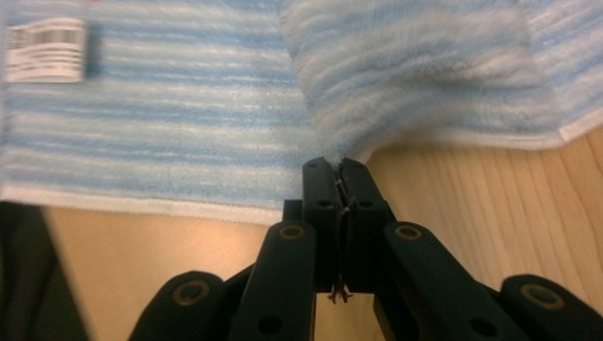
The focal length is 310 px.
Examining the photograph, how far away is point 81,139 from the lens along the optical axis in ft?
0.48

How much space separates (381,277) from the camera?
78 mm

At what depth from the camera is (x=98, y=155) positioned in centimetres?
14.7

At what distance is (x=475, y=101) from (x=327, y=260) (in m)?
0.11

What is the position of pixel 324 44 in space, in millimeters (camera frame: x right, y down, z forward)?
(11, -55, 136)

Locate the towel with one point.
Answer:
(398, 78)

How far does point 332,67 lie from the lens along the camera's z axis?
13.5cm

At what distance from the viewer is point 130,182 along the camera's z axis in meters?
0.15

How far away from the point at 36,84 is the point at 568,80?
0.842ft

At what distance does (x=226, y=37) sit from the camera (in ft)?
0.47

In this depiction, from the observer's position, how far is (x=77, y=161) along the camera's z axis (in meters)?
0.15

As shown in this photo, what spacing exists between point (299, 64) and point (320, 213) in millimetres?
84

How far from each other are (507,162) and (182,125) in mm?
160

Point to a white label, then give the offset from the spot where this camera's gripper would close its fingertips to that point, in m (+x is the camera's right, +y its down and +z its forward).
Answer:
(46,49), offset (-0.132, -0.065, 0.036)

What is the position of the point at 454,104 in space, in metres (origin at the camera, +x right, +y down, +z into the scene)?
(0.068, -0.029, 0.137)

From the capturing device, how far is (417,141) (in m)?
0.14
